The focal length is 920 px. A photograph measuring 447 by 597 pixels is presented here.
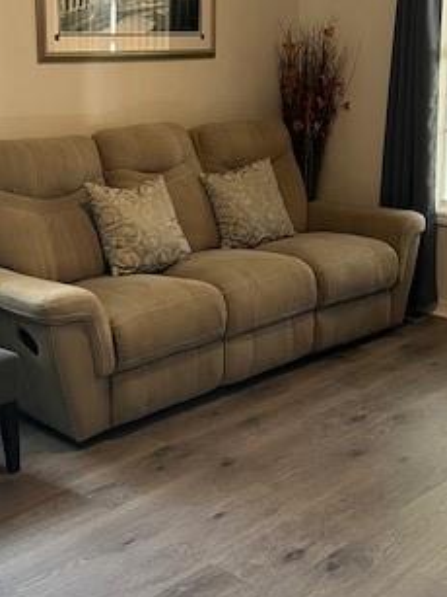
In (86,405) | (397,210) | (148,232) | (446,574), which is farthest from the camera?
(397,210)

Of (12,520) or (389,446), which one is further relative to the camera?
(389,446)

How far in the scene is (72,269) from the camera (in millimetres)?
3577

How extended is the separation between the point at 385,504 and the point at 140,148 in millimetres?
1882

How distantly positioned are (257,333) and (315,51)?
72.6 inches

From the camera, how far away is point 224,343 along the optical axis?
3.54 m

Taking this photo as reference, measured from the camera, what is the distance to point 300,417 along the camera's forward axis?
11.3 ft

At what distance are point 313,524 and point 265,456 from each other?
0.45 m

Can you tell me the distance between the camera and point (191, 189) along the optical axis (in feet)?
13.5

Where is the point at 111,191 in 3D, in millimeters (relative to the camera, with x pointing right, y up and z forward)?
(-450, 431, 3664)

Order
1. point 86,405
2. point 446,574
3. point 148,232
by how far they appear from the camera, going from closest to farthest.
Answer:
point 446,574, point 86,405, point 148,232

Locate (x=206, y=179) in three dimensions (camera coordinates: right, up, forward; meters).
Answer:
(-0.08, 0.54, 4.15)

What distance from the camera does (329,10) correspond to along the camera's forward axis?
15.6 feet

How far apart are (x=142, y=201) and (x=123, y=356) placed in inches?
33.4

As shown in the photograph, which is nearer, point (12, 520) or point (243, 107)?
point (12, 520)

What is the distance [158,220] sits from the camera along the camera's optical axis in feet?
12.2

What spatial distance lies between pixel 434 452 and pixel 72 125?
1998 millimetres

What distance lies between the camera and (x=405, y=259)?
424 centimetres

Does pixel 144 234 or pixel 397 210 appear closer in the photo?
pixel 144 234

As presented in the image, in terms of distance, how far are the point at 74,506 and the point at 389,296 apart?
2.02 metres

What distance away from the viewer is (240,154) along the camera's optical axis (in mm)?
4379

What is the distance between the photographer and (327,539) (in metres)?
2.66

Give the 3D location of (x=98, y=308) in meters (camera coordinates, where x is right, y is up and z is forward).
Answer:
(-0.41, -0.03, 3.01)
